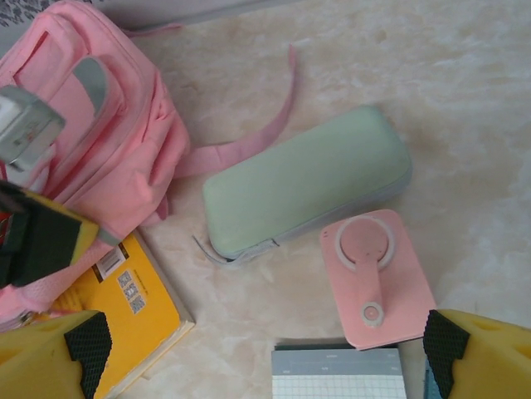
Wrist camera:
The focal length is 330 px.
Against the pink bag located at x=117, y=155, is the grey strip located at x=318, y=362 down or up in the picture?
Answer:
Down
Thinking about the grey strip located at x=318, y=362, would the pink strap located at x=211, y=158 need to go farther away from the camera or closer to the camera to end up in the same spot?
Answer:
Closer
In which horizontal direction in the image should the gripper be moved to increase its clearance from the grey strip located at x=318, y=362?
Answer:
Left
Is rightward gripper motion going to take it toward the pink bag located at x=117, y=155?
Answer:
Nope
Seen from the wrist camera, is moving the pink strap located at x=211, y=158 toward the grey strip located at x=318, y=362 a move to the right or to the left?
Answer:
Right
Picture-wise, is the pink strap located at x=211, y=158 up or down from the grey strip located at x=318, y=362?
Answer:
Up
